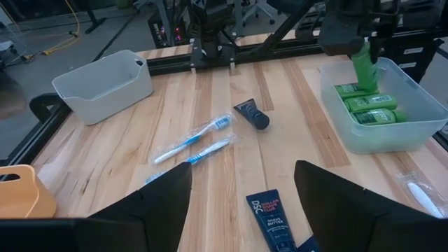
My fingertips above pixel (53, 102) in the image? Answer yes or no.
No
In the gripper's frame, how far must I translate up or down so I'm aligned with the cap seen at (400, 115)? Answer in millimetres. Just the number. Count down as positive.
+53
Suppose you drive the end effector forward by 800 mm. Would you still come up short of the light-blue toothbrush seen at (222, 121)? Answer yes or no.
No
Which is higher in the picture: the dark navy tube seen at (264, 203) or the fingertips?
The fingertips
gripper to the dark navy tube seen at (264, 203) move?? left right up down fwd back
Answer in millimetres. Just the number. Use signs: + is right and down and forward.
[+43, +145, +157]
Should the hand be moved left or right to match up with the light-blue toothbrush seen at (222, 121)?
left
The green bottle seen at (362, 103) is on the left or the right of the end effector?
right
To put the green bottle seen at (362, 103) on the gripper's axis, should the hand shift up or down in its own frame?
down
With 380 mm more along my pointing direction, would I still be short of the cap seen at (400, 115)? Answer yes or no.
No
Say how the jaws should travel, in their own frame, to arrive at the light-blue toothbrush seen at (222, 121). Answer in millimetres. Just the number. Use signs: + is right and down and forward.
[-16, +83, +326]
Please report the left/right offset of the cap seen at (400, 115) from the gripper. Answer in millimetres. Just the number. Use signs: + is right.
+281
